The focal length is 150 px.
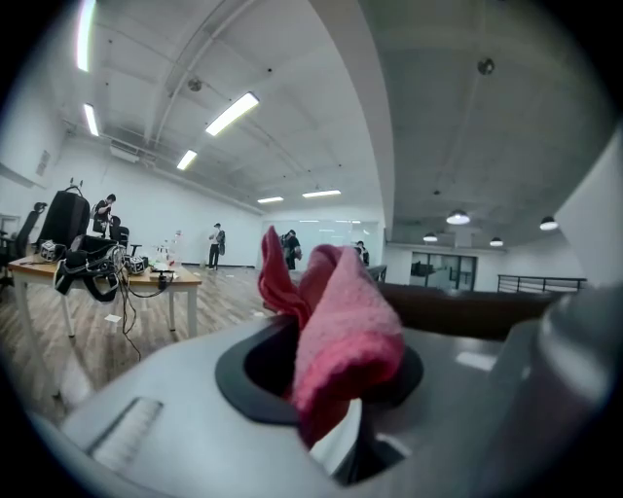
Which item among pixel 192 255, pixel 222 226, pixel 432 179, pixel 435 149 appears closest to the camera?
pixel 435 149

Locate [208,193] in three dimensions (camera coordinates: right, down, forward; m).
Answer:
(-3.820, -1.781, 4.598)

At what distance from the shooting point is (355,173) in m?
4.072

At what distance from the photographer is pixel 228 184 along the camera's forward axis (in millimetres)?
4868

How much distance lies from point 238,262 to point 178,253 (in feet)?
17.941

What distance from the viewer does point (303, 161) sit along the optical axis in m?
3.953

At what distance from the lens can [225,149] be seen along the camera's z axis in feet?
11.245

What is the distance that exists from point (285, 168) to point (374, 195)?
3037 mm

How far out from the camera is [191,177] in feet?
12.225

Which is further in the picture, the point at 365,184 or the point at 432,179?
the point at 365,184

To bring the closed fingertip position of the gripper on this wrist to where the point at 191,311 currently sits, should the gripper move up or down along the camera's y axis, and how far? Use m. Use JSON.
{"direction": "down", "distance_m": 0.455}

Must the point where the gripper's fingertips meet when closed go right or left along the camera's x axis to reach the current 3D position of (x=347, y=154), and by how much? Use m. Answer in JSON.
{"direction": "right", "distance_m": 0.884}

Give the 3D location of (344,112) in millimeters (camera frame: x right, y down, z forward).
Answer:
(593, -2394, 2149)

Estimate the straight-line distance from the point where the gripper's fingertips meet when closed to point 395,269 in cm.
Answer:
762.3

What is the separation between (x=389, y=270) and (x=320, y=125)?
259.84 inches

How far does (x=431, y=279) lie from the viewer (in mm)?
5803

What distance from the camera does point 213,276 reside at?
3600 mm

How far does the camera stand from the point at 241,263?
19.410 feet

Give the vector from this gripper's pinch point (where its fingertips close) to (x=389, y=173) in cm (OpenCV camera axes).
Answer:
(96.4, -90.0, 149.4)

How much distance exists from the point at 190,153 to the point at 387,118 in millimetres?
3634

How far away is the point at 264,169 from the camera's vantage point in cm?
453.1

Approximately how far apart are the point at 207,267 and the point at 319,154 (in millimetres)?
5099

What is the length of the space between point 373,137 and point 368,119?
218mm

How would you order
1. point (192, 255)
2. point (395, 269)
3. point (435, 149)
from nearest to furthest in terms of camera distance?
point (435, 149)
point (192, 255)
point (395, 269)

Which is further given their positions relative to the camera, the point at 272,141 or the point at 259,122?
the point at 272,141

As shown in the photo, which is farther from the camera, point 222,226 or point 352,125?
point 222,226

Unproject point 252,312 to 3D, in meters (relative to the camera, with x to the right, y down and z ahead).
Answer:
(-0.927, 1.120, 2.046)
